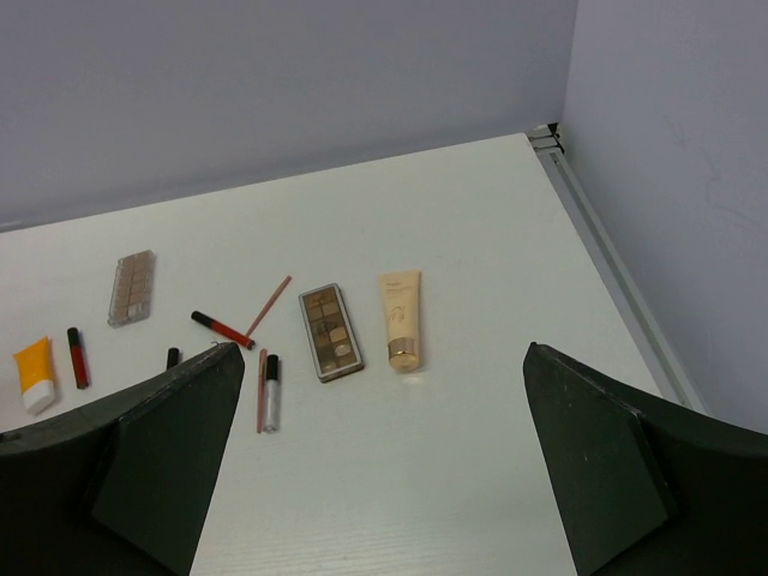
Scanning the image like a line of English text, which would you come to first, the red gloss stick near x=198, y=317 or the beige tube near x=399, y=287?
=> the red gloss stick
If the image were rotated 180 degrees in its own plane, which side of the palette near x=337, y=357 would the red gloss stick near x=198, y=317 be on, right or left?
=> right
